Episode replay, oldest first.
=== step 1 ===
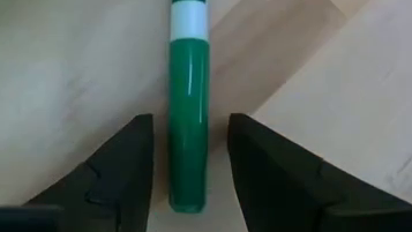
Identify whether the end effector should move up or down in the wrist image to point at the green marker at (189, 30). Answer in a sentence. To be aimed dead at the green marker at (189, 30), I should move in my camera view up.
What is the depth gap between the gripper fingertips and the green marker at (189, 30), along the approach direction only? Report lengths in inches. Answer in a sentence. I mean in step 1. Ignoring sideways offset, the green marker at (189, 30) is ahead of the fingertips along the gripper's pointing direction by 0.2 in.
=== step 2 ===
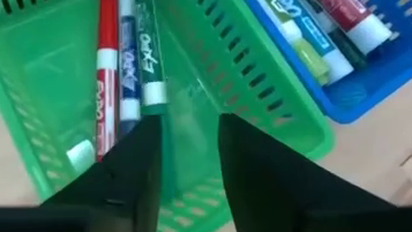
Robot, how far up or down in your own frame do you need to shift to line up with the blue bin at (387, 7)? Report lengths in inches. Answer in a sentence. To line the gripper up with the blue bin at (387, 7) in its own frame, it must move 0.5 in up.
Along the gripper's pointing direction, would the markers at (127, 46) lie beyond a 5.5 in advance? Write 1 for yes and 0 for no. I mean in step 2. 0
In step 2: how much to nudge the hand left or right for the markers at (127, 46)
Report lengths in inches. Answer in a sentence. Relative to the jaws, the side-to-side position of the markers at (127, 46) is 1.1 in to the left.
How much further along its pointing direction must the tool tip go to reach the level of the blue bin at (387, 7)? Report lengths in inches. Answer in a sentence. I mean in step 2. The fingertips would draw even with the blue bin at (387, 7) after a forward move of 5.1 in.
